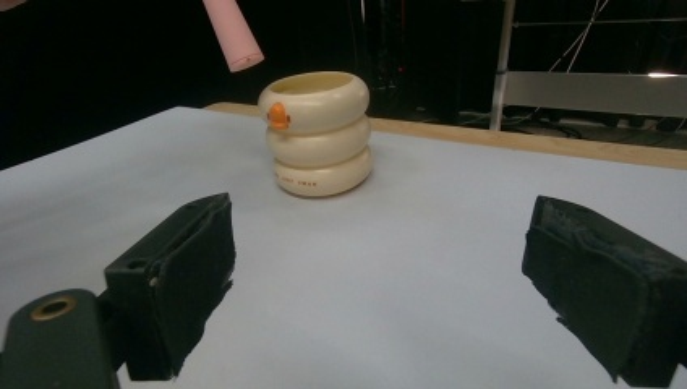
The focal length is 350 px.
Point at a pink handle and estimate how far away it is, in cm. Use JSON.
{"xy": [242, 52], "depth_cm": 28.9}
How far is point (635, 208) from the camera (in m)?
0.278
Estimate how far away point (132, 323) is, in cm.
6.5
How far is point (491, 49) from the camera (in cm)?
186.8
